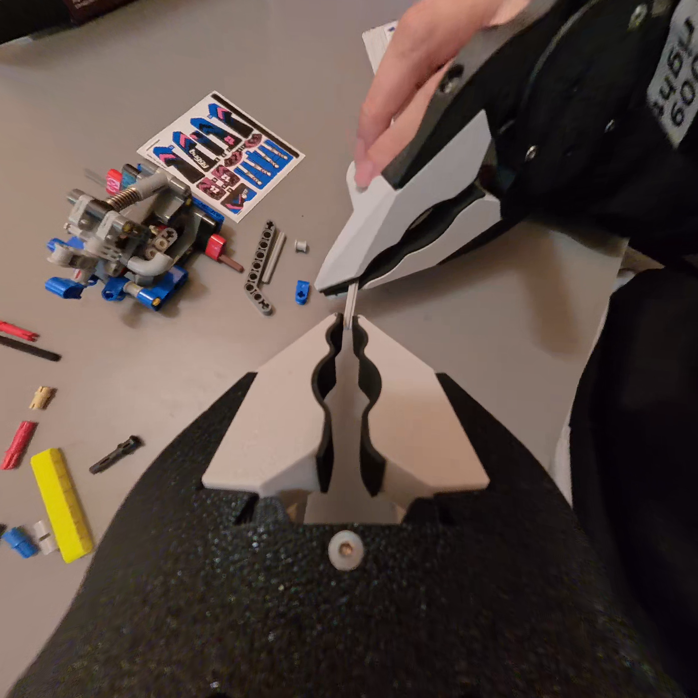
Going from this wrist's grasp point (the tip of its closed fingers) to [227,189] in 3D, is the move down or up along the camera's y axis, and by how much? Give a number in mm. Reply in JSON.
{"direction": "up", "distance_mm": 99}

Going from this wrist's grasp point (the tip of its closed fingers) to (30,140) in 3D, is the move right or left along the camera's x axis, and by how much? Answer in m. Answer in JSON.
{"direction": "left", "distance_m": 0.207}

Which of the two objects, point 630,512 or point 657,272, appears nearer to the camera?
point 630,512

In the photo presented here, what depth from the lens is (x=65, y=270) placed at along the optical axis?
17.6 cm

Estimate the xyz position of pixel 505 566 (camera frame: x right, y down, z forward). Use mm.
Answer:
(26, 36, 48)

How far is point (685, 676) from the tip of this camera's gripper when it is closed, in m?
0.321

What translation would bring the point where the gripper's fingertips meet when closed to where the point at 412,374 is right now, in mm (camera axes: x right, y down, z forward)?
(21, 23, -56)

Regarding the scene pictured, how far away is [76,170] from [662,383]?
452 millimetres

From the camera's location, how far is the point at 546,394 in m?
0.216

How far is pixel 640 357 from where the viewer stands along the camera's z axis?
0.251m

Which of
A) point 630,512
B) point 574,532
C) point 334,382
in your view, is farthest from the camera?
point 630,512

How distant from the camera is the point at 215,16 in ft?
0.794

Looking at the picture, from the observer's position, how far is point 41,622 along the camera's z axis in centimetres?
13.8

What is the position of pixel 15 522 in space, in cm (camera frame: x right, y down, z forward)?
(-16.5, 8.5, 14.5)

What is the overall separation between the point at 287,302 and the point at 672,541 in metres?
0.303

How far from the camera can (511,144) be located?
12.5cm

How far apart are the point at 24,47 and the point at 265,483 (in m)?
0.347

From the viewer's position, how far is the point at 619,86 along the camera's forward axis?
0.117m

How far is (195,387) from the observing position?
0.571 ft

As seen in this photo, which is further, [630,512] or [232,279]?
[630,512]

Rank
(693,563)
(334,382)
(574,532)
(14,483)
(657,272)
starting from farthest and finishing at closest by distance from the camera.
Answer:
(657,272), (693,563), (14,483), (334,382), (574,532)

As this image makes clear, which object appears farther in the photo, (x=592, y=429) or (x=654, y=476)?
(x=592, y=429)

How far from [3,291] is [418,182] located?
23.3cm

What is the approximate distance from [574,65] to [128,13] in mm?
321

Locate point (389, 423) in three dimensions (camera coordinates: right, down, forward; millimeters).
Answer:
(11, 20, 79)

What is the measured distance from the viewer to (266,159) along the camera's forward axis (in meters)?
0.220

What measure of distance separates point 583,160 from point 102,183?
261 millimetres
